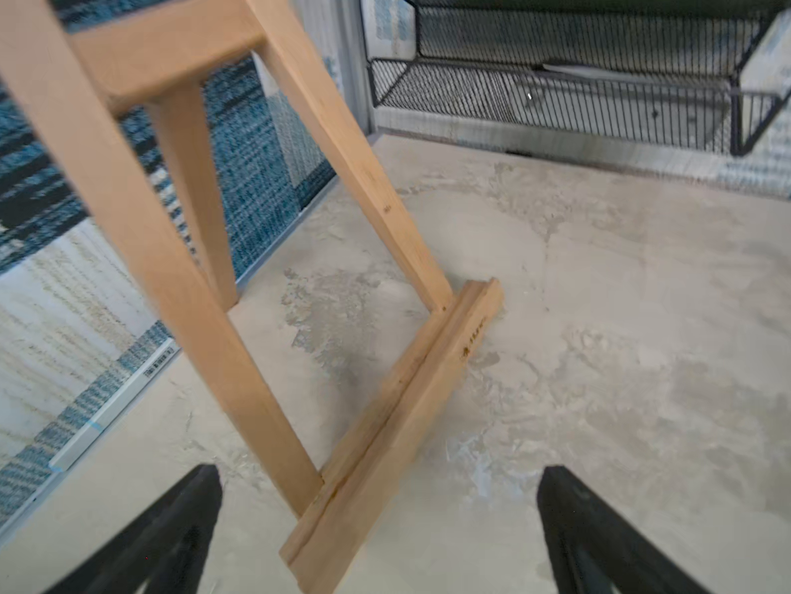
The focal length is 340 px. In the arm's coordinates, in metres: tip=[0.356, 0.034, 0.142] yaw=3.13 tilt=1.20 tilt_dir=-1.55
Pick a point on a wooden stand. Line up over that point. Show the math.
Wooden stand: pixel (391, 425)
Going straight down, the gripper lands at: (401, 545)
Offset right in the image ~ -0.001 m
Offset up in the image ~ 0.043 m
Image right, in the arm's axes = (cos(yaw), sin(yaw)) = (cos(3.13), sin(3.13)) = (-1.000, 0.012)
Image up, in the arm's axes = (-sin(yaw), cos(yaw)) = (-0.012, -1.000)
Move = offset right * image right + offset up * image up = -0.001 * (-1.000, 0.012) + 0.043 * (-0.012, -1.000) = (0.000, -0.043) m
Target = tip + move = (0.356, 0.034) + (0.000, -0.043) = (0.356, -0.009) m
Distance to move = sqrt(0.000**2 + (-0.043)**2) = 0.043 m
Lined up already (within 0.02 m)? 0.043 >= 0.02, so no
